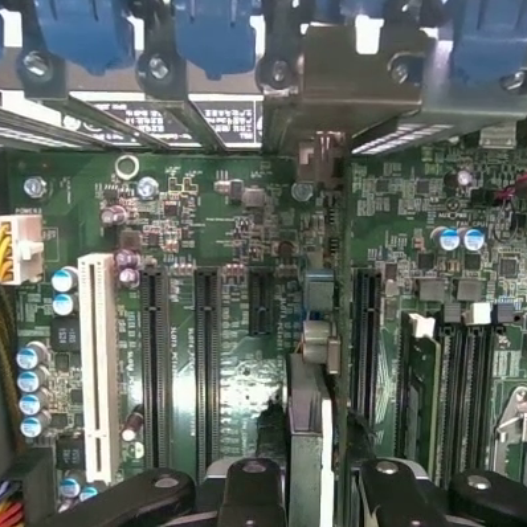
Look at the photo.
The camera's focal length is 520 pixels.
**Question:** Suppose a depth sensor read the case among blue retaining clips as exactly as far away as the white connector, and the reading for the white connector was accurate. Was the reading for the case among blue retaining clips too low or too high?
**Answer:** Too high.

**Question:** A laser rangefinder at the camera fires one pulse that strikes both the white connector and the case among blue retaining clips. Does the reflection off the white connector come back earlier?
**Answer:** No.

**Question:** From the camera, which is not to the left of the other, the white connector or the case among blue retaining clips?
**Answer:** The case among blue retaining clips.

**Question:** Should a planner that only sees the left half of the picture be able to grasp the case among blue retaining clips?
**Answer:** No.

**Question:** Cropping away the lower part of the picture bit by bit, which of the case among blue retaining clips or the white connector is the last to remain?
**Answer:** The case among blue retaining clips.

